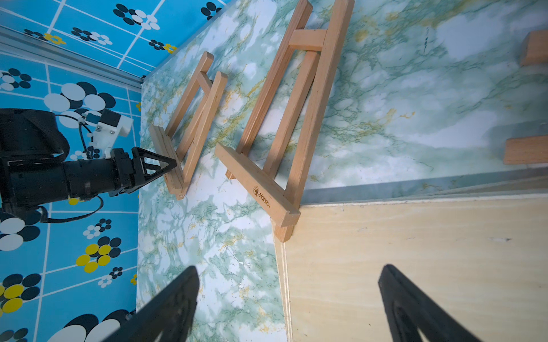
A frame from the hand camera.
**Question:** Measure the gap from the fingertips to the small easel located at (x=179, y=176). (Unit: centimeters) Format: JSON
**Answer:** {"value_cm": 40.3}

